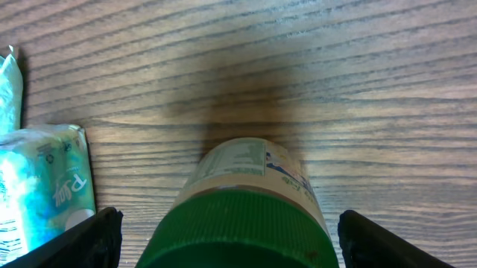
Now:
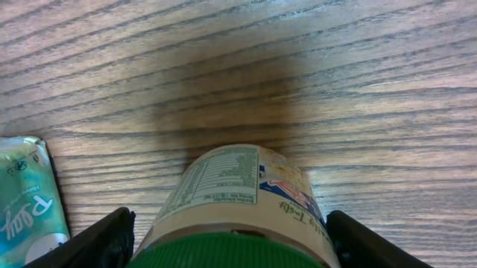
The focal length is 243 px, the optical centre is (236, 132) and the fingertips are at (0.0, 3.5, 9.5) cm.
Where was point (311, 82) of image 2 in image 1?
[311, 88]
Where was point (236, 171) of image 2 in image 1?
[248, 155]
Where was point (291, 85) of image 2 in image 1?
[294, 90]
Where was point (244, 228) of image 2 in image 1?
[256, 189]
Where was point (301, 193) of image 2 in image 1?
[299, 175]
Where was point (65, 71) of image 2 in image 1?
[108, 71]
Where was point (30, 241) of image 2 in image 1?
[69, 212]
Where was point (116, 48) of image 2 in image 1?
[152, 54]
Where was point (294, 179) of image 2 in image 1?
[293, 165]
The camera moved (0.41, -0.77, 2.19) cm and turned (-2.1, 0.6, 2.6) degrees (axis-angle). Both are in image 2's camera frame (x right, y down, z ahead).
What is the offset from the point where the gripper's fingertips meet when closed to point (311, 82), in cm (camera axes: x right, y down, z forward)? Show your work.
Match in image 1: (311, 88)
Lens distortion: small
Corrected for the turn = (311, 88) rotated by (2.1, -0.6, -2.6) degrees = (306, 76)
Shift in y = 76 - 82 = -6 px, too small to triangulate
Estimated depth: about 10.4 cm
Right of the camera = (x - centre x) * depth / focal length = (311 - 236) * 10.4 / 243 = 3.2 cm
Down from the camera = (y - centre y) * depth / focal length = (82 - 132) * 10.4 / 243 = -2.1 cm
From the fingertips = (right, down, depth) - fingertips = (3.2, -2.1, 10.4) - (0.0, 3.5, 9.5) = (3.2, -5.6, 0.9) cm
Between the fingers? no
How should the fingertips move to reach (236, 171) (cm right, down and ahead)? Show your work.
Match in image 1: (248, 155)
Lens distortion: small
Corrected for the turn = (248, 155) rotated by (2.1, -0.6, -2.6) degrees = (246, 146)
Shift in y = 146 - 171 = -25 px
Pixels from centre = 146 - 132 = 14 px
Depth = (focal length * move down - pixels from centre * move ahead) / shift = (243 * (-0.77) - 14 * 2.19) / (-25) = (-187.11 - 30.66) / (-25) = -217.77 / (-25) = 8.7 cm
Right of the camera = (x - centre x) * depth / focal length = (236 - 236) * 8.7 / 243 = 0.0 cm
Down from the camera = (y - centre y) * depth / focal length = (171 - 132) * 8.7 / 243 = 1.4 cm
From the fingertips = (right, down, depth) - fingertips = (0.0, 1.4, 8.7) - (0.0, 3.5, 9.5) = (0.0, -2.1, -0.8) cm
Between the fingers? no
